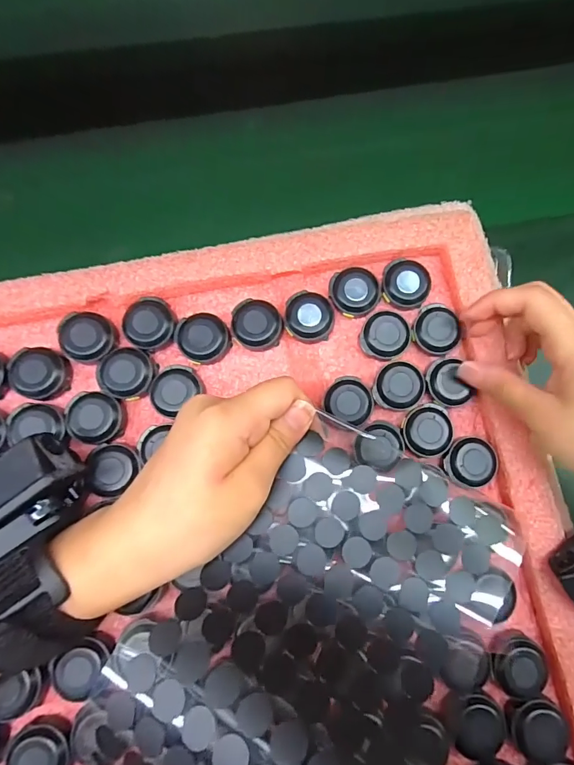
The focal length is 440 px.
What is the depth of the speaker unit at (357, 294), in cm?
26.7
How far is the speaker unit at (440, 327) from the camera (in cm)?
26.4
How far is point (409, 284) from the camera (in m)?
0.263
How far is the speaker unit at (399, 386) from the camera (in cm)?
25.8
